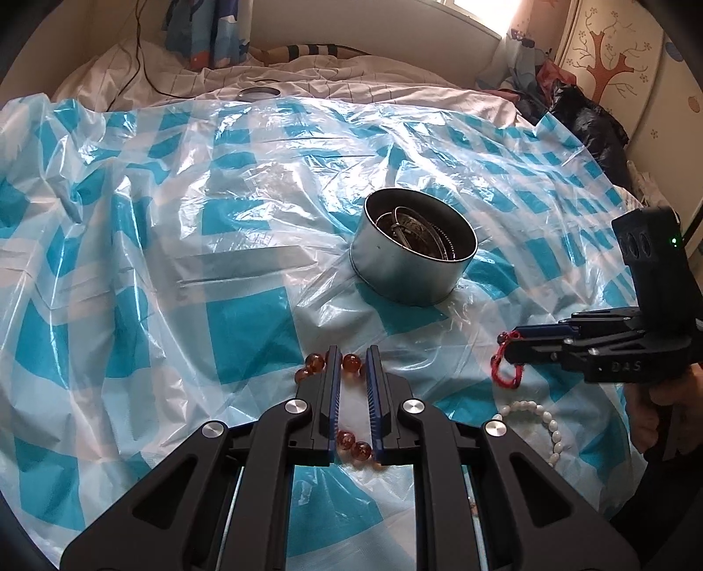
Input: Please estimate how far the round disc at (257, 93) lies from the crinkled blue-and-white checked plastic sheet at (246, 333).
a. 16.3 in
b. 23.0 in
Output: b.
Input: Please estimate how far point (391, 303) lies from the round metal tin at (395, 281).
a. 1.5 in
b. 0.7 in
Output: b.
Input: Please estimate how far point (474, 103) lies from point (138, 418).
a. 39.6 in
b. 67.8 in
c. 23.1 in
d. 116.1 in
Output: a.
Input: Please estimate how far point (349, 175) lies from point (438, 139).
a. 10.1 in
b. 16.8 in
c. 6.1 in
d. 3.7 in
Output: a.
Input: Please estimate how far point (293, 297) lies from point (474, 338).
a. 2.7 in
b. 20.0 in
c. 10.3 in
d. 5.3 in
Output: d.
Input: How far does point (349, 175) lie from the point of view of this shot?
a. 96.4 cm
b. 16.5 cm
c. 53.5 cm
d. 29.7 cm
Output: d.
